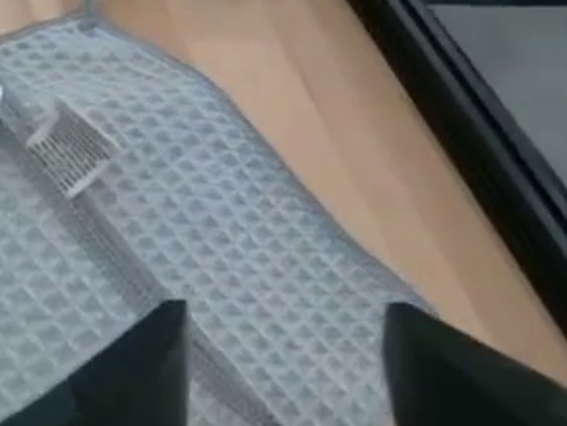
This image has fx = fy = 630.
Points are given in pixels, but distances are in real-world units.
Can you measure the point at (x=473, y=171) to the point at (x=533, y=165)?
2.6 cm
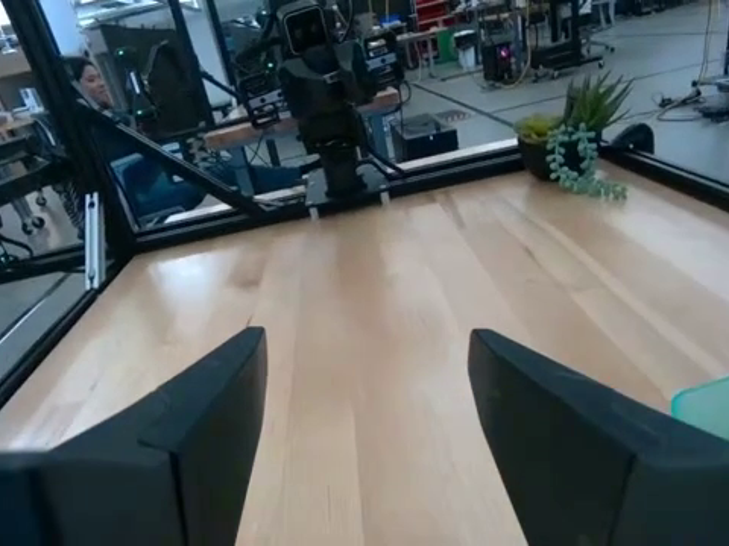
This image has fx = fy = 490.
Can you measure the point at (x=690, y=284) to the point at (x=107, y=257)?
72.3 cm
